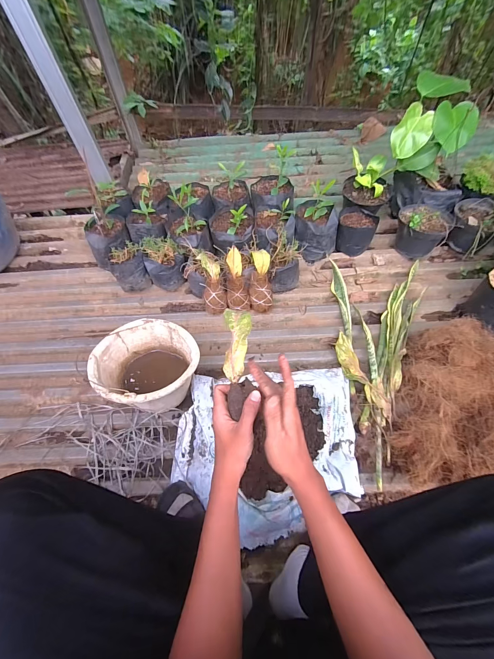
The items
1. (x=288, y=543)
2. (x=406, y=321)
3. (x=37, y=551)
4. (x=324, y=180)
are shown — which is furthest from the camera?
(x=324, y=180)

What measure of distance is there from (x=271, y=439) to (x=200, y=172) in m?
1.340

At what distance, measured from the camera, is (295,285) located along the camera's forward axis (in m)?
0.977

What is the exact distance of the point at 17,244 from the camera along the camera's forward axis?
115.2 centimetres

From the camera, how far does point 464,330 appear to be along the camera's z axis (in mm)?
688

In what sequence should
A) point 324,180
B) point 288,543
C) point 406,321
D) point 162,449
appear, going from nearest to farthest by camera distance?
point 288,543
point 162,449
point 406,321
point 324,180

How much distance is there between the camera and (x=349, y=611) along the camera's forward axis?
1.050 ft

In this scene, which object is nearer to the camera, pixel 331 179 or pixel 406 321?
pixel 406 321

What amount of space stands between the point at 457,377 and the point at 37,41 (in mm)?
1418

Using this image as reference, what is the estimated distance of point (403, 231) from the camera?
3.154ft

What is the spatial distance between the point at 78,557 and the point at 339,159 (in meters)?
1.635

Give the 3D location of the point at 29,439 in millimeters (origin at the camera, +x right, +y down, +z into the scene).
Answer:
(-587, 295, 772)

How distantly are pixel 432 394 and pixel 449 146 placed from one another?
733 mm

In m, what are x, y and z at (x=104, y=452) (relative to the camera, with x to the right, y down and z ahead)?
(-0.362, 0.313, 0.725)

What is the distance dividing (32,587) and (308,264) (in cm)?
102.1

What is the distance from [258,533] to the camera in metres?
0.593

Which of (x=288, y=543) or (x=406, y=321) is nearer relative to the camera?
(x=288, y=543)

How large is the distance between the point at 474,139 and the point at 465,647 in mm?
1856

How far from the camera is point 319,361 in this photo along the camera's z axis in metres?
0.838

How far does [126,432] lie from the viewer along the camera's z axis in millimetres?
736

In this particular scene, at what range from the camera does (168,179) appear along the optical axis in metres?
1.329

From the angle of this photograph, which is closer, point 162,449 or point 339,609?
point 339,609

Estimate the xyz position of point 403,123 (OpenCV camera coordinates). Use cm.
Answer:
(48.7, -63.9, 89.0)
